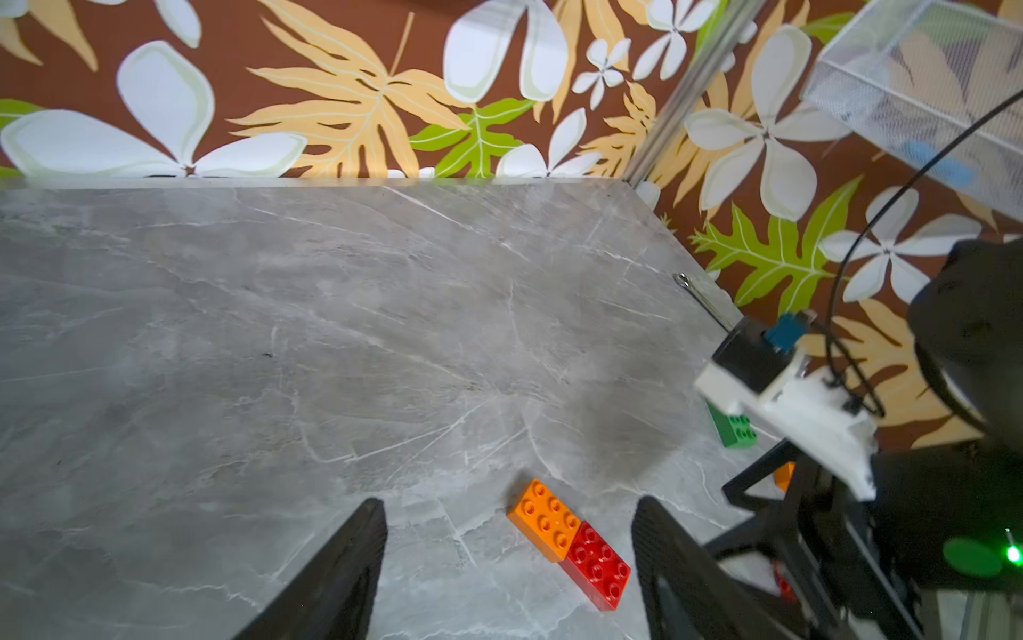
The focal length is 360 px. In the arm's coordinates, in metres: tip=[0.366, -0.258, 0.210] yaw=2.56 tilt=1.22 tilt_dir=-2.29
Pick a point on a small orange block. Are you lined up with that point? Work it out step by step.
Small orange block: at (541, 516)
Going straight down, the gripper lands at: (400, 600)
Gap right in the image ≈ 0.095 m
Gap up in the image ≈ 0.050 m
Image right, in the arm's axes = (cos(yaw), sin(yaw)) = (cos(2.56), sin(2.56)) = (-0.836, 0.549)
Image up, in the arm's axes = (-sin(yaw), cos(yaw)) = (-0.549, -0.836)
Move = gap right * image right + gap up * image up = 0.095 * (-0.836, 0.549) + 0.050 * (-0.549, -0.836) = (-0.107, 0.010) m
Target = tip + move = (0.366, -0.258) + (-0.107, 0.010) = (0.259, -0.248) m
Distance to move = sqrt((-0.107)^2 + 0.010^2) = 0.107 m
Lined up (within 0.02 m)? 0.107 >= 0.02, so no
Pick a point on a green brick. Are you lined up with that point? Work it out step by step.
Green brick: at (737, 434)
Going straight down, the gripper lands at: (400, 600)
Gap right in the image ≈ 0.341 m
Gap up in the image ≈ 0.150 m
Image right, in the arm's axes = (cos(yaw), sin(yaw)) = (cos(2.56), sin(2.56)) = (-0.836, 0.549)
Image up, in the arm's axes = (-sin(yaw), cos(yaw)) = (-0.549, -0.836)
Move = gap right * image right + gap up * image up = 0.341 * (-0.836, 0.549) + 0.150 * (-0.549, -0.836) = (-0.367, 0.062) m
Target = tip + move = (0.366, -0.258) + (-0.367, 0.062) = (-0.001, -0.196) m
Distance to move = sqrt((-0.367)^2 + 0.062^2) = 0.372 m
Lined up (within 0.02 m)? 0.372 >= 0.02, so no
